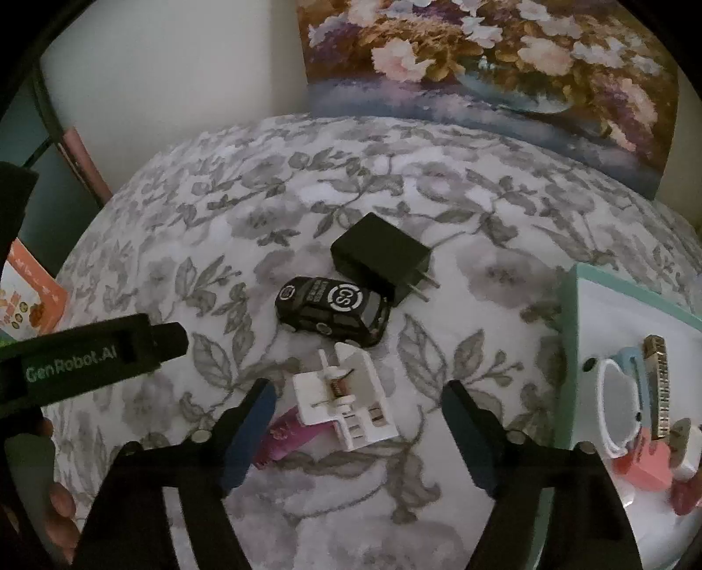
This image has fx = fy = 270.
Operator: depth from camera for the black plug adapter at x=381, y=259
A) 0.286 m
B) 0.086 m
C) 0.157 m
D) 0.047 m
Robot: C)
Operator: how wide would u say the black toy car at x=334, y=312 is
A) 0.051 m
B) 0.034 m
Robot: B)
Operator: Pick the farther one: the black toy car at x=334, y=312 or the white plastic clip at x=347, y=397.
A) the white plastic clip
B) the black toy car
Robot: B)
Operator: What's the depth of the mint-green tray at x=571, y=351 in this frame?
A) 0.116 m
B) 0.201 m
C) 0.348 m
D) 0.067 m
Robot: A)
